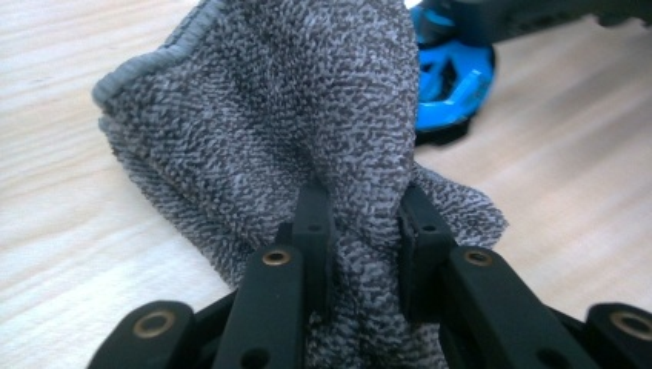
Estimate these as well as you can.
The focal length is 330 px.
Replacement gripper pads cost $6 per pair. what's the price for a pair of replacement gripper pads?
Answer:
A pair of replacement gripper pads costs $6.
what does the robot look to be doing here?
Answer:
It's gripping a piece of fabric over a table, likely to pick it up or move it.
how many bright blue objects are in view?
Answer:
There is one bright blue object.
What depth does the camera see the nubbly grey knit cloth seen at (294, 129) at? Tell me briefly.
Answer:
Measured from the camera, the nubbly grey knit cloth seen at (294, 129) is 88 millimeters away.
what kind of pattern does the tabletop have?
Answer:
Pale wood grain
